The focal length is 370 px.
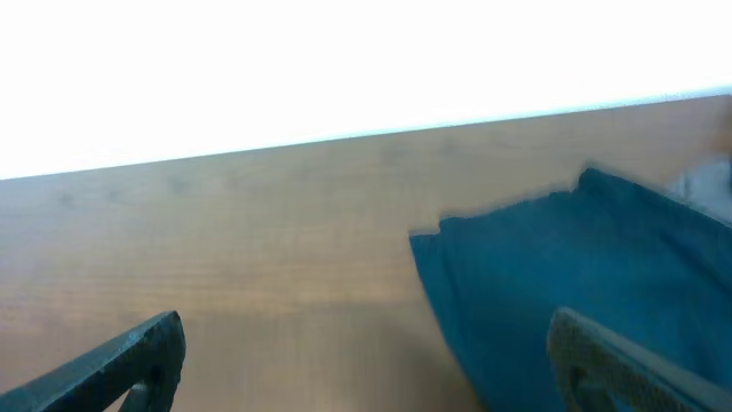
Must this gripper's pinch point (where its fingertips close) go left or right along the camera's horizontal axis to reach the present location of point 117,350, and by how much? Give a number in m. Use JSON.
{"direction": "left", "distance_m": 0.049}

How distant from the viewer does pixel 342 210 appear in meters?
0.471

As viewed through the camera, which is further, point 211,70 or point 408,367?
point 211,70

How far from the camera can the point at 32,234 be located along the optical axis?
0.525 m

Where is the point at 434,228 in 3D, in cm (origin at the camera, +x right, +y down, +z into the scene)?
(8.1, 2.7, 42.3)

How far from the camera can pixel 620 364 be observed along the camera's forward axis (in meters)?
0.069

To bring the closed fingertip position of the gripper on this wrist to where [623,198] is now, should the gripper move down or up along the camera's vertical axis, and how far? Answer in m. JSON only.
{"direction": "up", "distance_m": 0.041}

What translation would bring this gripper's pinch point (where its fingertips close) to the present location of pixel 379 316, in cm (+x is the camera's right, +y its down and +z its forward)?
(1.5, 6.8, 24.7)

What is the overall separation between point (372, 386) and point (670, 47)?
0.612 m

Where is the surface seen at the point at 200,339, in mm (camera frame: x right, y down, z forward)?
(-153, 127, 348)

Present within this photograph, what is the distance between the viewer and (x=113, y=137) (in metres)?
0.633

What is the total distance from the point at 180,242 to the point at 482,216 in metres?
0.369

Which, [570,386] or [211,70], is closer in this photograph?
[570,386]

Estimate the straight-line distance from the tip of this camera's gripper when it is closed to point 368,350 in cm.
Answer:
24.0

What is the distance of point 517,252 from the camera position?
0.362 m

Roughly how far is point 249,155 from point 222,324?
0.333m

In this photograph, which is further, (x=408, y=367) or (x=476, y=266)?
(x=476, y=266)

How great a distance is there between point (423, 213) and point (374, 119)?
0.729 feet

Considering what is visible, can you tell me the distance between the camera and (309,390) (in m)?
0.297

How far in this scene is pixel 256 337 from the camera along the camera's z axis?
0.342m

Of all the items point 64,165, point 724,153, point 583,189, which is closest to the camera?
point 583,189

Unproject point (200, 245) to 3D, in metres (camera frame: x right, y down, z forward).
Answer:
(-0.200, 0.050, 0.456)

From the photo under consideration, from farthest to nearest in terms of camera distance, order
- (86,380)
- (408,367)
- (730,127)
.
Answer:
(730,127) > (408,367) > (86,380)

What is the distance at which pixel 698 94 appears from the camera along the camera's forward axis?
56.5cm

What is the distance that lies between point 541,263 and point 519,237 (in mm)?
40

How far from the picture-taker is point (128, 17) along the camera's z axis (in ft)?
1.690

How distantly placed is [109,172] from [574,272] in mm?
715
